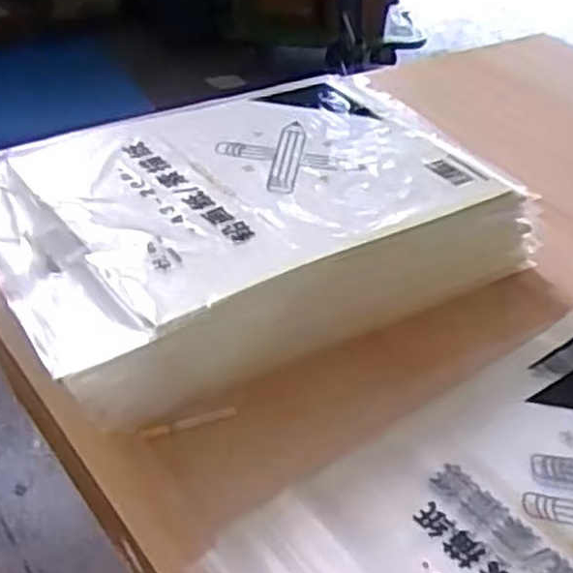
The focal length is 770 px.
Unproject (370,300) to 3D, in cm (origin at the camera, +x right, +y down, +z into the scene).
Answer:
(7.7, 1.3, 70.9)

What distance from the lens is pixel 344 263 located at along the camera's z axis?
0.671 metres

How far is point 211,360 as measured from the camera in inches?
25.06

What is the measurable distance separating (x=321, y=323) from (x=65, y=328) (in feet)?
0.734

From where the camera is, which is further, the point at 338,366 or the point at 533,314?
the point at 533,314

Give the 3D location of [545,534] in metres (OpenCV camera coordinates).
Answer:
(0.199, 0.191, 0.584)

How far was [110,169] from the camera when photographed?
757mm

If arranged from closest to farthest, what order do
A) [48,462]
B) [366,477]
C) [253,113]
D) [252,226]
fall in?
[366,477] < [252,226] < [253,113] < [48,462]

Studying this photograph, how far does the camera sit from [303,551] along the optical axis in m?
0.541

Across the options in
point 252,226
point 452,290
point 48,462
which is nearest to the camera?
point 252,226

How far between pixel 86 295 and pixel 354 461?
0.255 meters

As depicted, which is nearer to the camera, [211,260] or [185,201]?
[211,260]

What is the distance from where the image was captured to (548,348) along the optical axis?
74.8cm

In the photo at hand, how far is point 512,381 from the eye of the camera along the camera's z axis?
71.7cm

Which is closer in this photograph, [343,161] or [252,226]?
[252,226]

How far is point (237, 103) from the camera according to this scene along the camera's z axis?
87.8cm

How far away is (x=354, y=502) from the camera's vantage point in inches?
23.59

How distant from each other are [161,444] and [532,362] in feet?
1.176

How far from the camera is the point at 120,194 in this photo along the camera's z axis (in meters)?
0.719

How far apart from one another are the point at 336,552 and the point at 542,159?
0.742 m

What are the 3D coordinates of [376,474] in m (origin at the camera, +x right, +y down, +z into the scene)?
(0.072, 0.152, 0.617)

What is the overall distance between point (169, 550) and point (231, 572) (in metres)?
0.051

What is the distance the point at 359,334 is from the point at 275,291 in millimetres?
119
